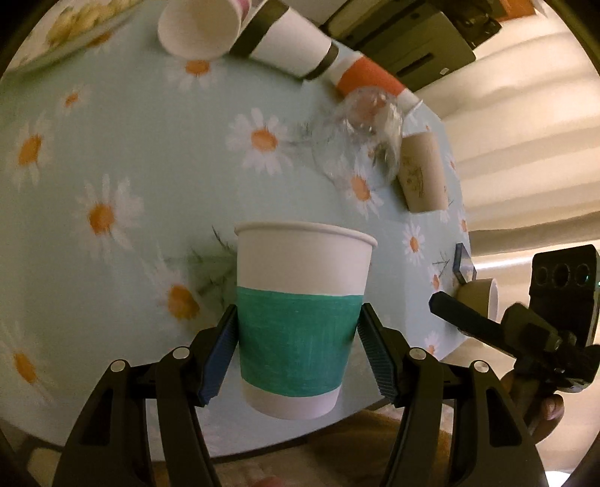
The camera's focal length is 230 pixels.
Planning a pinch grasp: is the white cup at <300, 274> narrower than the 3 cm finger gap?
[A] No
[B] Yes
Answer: [A]
